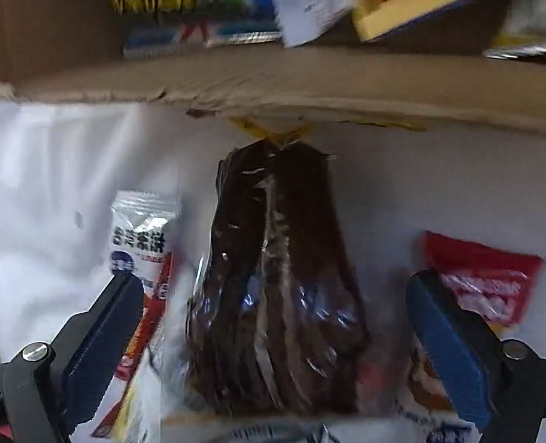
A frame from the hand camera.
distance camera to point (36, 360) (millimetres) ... 66
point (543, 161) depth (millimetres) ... 98
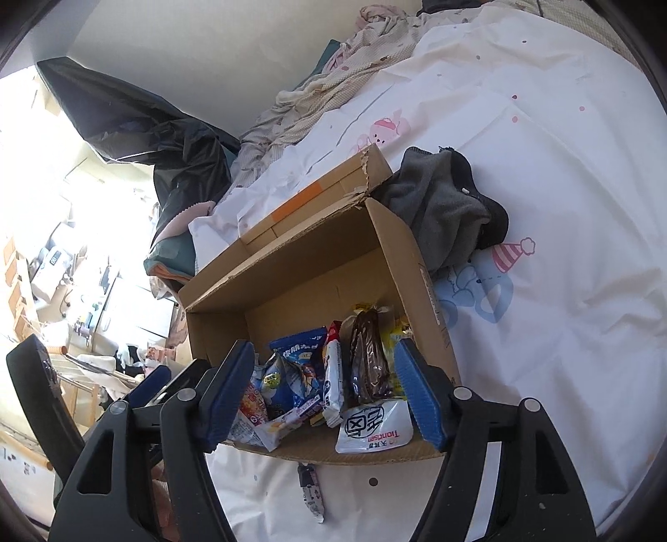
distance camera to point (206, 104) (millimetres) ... 1235
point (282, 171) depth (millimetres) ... 695
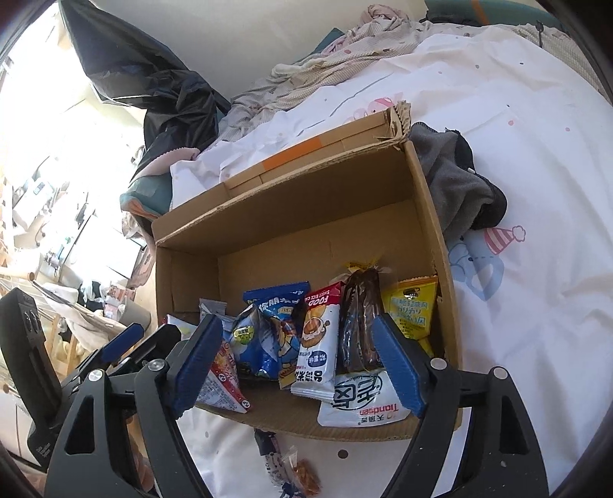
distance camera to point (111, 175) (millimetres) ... 2120
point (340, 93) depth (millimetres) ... 552
